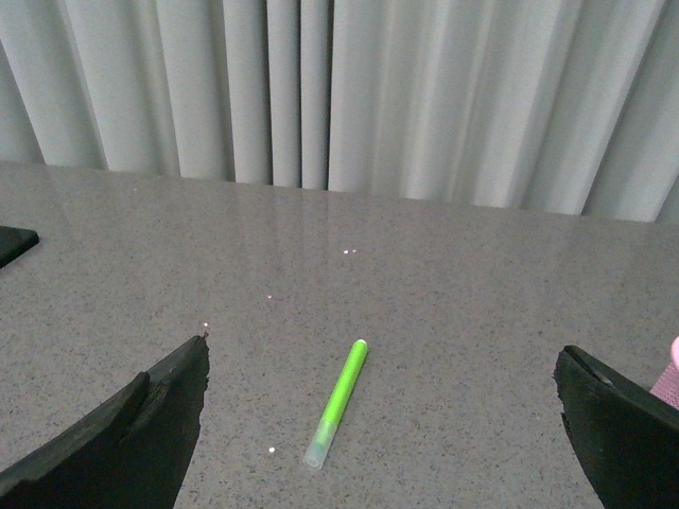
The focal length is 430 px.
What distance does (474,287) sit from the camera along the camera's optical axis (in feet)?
1.692

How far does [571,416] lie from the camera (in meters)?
0.092

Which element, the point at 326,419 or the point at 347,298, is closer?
the point at 326,419

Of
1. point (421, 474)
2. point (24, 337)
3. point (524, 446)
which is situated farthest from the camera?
point (24, 337)

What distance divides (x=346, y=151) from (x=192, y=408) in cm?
64.0

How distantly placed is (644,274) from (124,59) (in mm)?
841

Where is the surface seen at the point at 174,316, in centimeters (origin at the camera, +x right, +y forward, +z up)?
(-17.6, 45.2, -6.0)

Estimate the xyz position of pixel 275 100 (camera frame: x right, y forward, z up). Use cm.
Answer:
(-10.1, 66.7, 25.3)

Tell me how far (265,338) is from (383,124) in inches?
16.39

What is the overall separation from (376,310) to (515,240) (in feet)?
0.908

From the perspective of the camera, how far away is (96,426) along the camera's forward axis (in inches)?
2.67

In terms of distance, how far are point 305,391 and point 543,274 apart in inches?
14.02

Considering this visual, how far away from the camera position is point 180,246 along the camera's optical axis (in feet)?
1.871

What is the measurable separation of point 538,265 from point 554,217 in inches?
6.89

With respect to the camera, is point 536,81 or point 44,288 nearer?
point 44,288

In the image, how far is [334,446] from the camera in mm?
330

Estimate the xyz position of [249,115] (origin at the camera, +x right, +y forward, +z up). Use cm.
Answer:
(-14.5, 68.9, 23.7)

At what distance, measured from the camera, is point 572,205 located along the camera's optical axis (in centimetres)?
68.9

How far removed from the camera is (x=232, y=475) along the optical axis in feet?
1.007

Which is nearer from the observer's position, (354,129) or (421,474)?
(421,474)

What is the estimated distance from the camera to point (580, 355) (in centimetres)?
9.3

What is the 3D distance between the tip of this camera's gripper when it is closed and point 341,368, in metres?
0.307

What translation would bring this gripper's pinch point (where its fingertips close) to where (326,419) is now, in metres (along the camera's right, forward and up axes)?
(-0.019, 0.240, -0.107)

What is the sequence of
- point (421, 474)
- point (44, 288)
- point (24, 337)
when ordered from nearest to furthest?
point (421, 474) → point (24, 337) → point (44, 288)

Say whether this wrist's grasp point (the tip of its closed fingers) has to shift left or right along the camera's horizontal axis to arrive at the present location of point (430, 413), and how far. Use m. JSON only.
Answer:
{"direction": "right", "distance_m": 0.069}

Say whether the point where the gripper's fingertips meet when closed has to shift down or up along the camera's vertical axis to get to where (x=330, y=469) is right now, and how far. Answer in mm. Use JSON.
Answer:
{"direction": "down", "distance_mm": 134}

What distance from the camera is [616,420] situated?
0.079 meters
